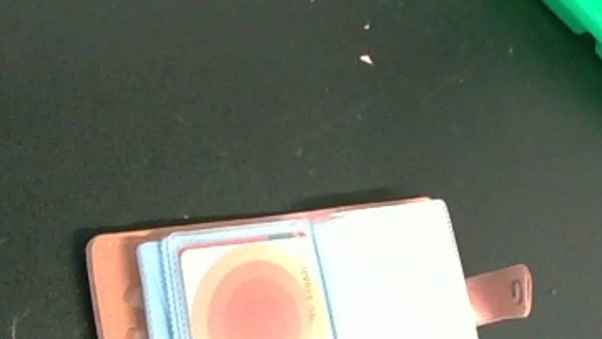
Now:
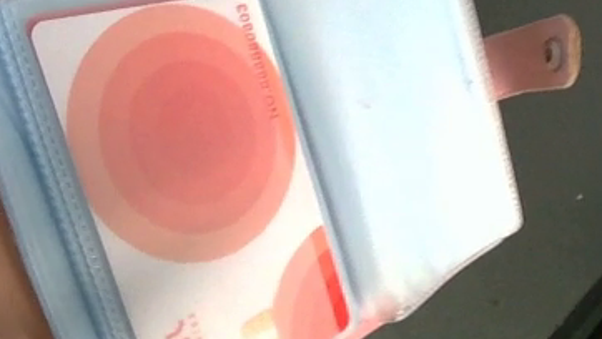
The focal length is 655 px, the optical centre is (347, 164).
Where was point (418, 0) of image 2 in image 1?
[419, 248]
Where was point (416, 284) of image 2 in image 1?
out of view
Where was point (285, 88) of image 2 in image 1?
[322, 301]
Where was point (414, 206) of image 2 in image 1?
out of view
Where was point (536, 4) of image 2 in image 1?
[521, 253]
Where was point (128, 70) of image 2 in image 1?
[229, 281]
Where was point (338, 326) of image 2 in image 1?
out of view
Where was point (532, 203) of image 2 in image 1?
out of view
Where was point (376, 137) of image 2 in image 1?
out of view
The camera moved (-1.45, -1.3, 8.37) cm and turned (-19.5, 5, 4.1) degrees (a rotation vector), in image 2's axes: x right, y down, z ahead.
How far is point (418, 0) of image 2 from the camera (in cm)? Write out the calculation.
Same point in image 1: (419, 248)
Lens distortion: small
Without the rotation = (419, 248) rotated by (19.5, -5, -4.1) degrees = (359, 19)
Disparity in x = 359 - 418 = -59 px
Pixels from centre = 359 - 347 = 12 px
Depth = (focal length * move right - pixels from centre * move ahead) / disparity = (655 * (-1.45) - 12 * 8.37) / (-59) = (-949.75 - 100.44) / (-59) = -1050.19 / (-59) = 17.8 cm
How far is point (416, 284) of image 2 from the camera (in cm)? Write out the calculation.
Same point in image 1: out of view, so can't triangulate
Depth ≈ 17.4 cm
